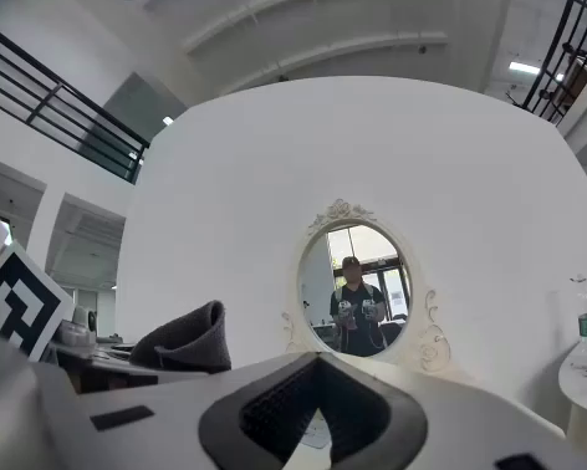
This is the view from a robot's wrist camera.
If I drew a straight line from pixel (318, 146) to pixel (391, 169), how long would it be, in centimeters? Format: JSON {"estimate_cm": 39.2}
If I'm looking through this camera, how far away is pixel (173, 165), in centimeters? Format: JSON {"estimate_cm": 154.6}
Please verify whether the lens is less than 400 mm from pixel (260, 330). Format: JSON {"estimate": false}
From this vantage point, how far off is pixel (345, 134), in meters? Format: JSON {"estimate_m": 0.922}
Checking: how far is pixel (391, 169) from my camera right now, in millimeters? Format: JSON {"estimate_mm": 762}
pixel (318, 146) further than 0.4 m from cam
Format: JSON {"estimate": true}
